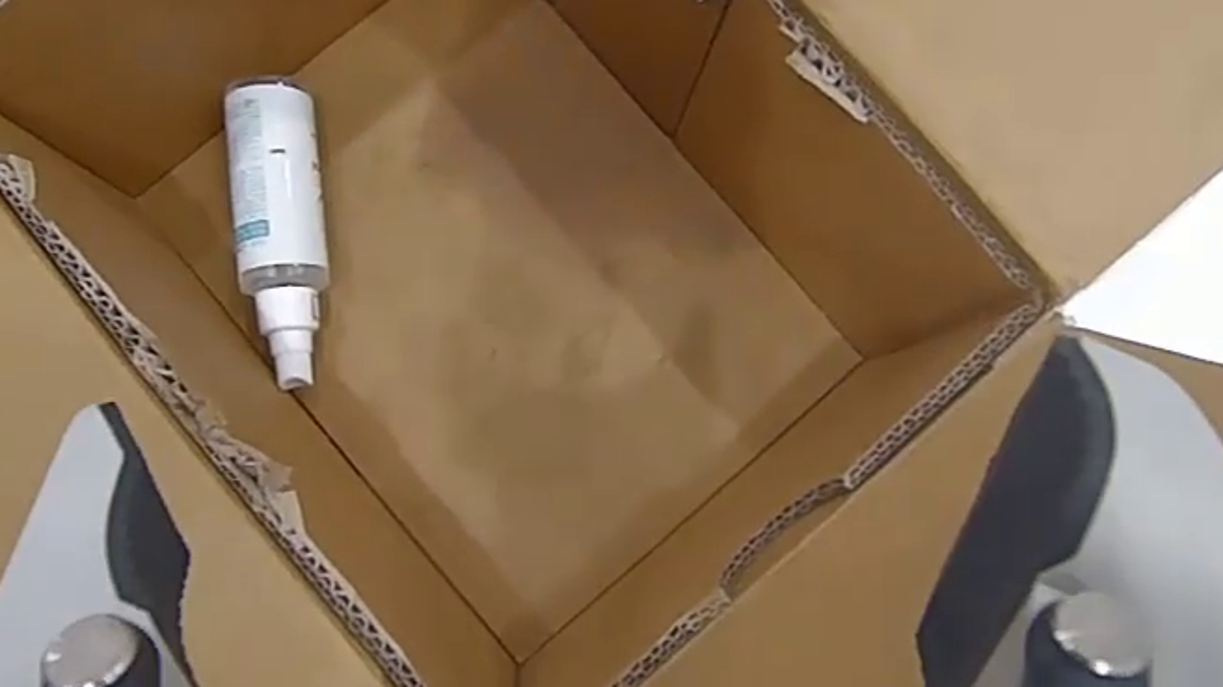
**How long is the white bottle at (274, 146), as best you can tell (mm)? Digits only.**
139

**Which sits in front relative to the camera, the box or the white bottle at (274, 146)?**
box

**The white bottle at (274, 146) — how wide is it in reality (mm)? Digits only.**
39

